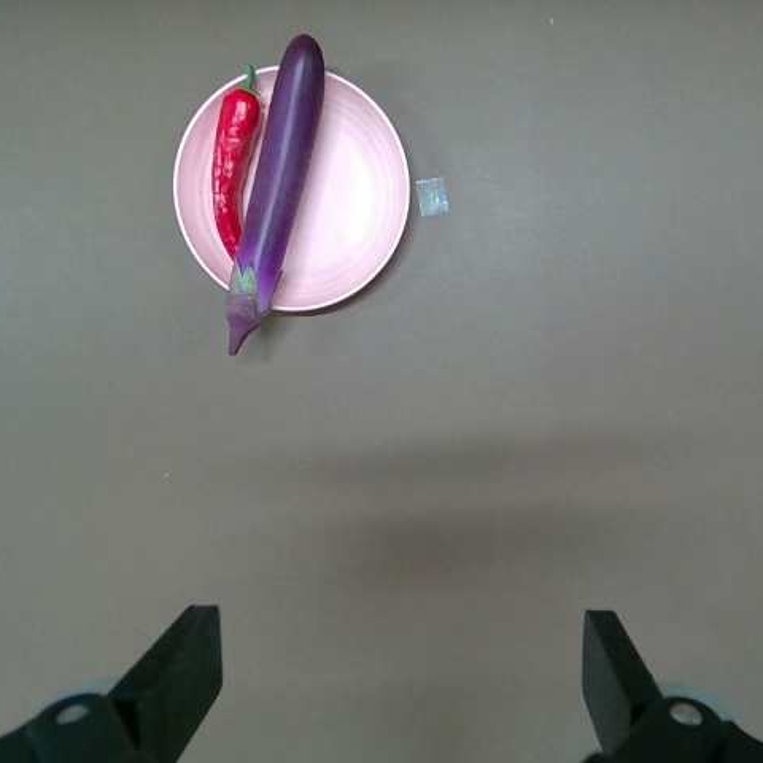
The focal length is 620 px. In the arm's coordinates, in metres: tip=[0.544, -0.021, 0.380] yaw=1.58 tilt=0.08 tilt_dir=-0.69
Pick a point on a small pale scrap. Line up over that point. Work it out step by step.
Small pale scrap: pixel (434, 194)
Spot straight below the gripper: (453, 395)
Offset right in the image: about -0.013 m
Offset up in the image: about 0.172 m
Image right, in the arm's axes = (cos(yaw), sin(yaw)) = (cos(1.58), sin(1.58)) = (-0.009, 1.000)
Image up, in the arm's axes = (-sin(yaw), cos(yaw)) = (-1.000, -0.009)
Move = offset right * image right + offset up * image up = -0.013 * (-0.009, 1.000) + 0.172 * (-1.000, -0.009) = (-0.172, -0.015) m
New position = tip + move = (0.544, -0.021) + (-0.172, -0.015) = (0.372, -0.036) m
Length of the move = sqrt((-0.172)^2 + (-0.015)^2) = 0.173 m
Lined up before the move (within 0.02 m)? 0.173 >= 0.02, so no
